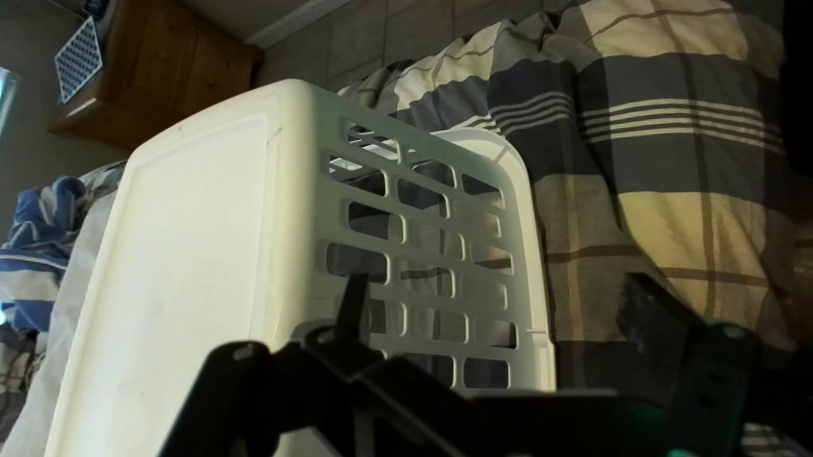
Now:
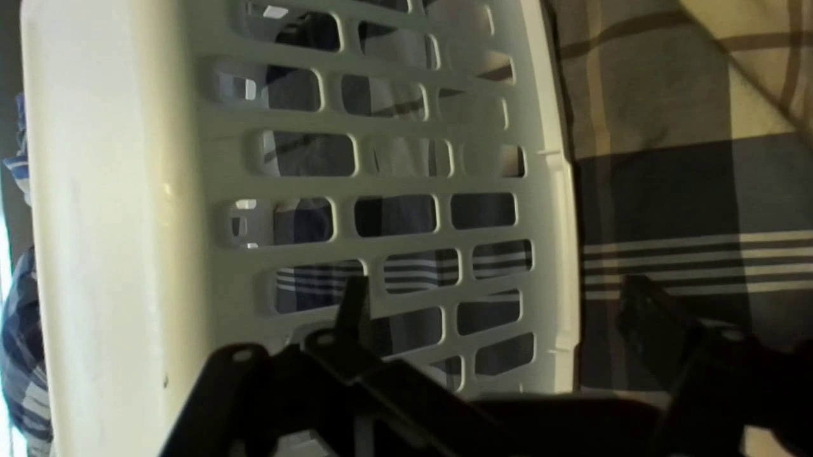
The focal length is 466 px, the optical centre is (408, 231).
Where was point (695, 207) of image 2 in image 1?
[648, 393]
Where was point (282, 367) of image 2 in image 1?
on the gripper
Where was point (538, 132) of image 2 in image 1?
[529, 315]
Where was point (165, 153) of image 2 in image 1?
[280, 305]
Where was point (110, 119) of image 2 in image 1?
[222, 268]
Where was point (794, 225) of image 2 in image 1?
hidden
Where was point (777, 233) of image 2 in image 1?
hidden
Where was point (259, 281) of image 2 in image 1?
hidden
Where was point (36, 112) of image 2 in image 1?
[116, 240]
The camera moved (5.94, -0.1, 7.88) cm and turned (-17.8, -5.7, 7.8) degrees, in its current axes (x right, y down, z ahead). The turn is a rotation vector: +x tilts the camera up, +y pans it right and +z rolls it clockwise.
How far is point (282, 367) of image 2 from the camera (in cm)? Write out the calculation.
Same point in image 1: it moves with the camera, so can't triangulate
Estimated depth ~ 11.3 cm
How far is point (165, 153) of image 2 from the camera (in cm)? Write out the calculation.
Same point in image 1: (280, 305)
Lens distortion: small
Without the rotation = (280, 305) rotated by (17.8, 5.7, -7.8) degrees = (331, 173)
Shift in x = 331 - 165 = 166 px
Pixels from centre = 331 - 408 = -77 px
Depth = (focal length * move right - pixels from centre * move ahead) / shift = (466 * 5.94 - (-77) * 7.88) / 166 = (2768.04 - (-606.76)) / 166 = 3374.8 / 166 = 20.3 cm
